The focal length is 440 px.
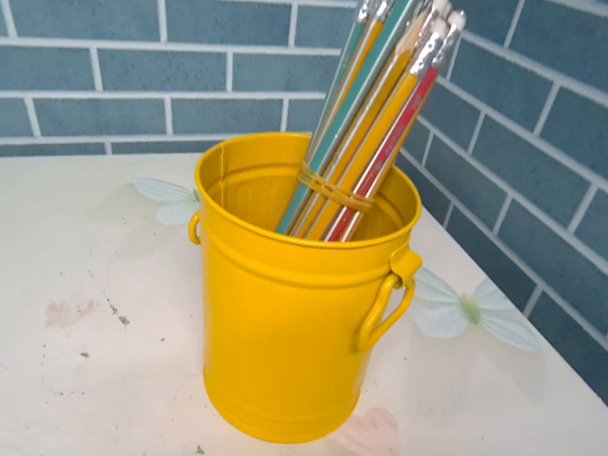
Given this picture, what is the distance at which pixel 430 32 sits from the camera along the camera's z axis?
186mm

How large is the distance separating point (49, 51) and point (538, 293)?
47.3cm

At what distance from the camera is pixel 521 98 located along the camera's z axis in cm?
40.7

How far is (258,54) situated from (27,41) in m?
0.212

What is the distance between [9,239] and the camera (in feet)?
1.078

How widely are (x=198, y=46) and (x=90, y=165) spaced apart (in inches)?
5.98

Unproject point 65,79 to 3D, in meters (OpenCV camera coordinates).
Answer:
(-0.228, -0.129, 0.431)

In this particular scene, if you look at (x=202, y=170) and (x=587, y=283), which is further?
(x=587, y=283)

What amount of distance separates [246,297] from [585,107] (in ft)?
0.981

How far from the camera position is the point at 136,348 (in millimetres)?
258

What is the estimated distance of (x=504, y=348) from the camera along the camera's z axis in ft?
1.003

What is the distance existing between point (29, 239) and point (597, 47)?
17.07 inches

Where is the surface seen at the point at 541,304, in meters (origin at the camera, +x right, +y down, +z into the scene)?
(0.193, 0.060, 0.372)

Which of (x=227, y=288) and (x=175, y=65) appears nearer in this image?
(x=227, y=288)

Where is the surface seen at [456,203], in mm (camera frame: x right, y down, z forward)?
(156, -20, 479)

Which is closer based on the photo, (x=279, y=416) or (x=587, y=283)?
(x=279, y=416)

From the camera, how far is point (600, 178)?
0.333 meters

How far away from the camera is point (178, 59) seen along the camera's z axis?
451 mm

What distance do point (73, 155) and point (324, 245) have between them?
1.292 feet

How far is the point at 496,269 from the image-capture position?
42.1 centimetres

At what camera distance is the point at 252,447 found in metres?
0.215

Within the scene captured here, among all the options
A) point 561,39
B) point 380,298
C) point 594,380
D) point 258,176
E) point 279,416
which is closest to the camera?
point 380,298

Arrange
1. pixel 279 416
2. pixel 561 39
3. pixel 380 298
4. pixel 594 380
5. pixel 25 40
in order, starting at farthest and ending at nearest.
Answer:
pixel 25 40, pixel 561 39, pixel 594 380, pixel 279 416, pixel 380 298
